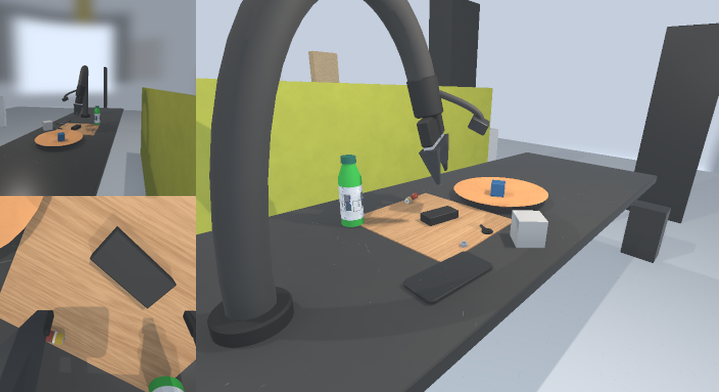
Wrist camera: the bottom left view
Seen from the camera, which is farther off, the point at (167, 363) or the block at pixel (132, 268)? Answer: the point at (167, 363)
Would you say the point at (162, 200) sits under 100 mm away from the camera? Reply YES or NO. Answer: NO
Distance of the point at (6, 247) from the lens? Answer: 216 mm
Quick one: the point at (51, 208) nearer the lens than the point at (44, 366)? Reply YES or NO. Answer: YES
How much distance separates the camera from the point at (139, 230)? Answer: 191 mm
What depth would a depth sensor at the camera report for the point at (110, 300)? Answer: 230 mm
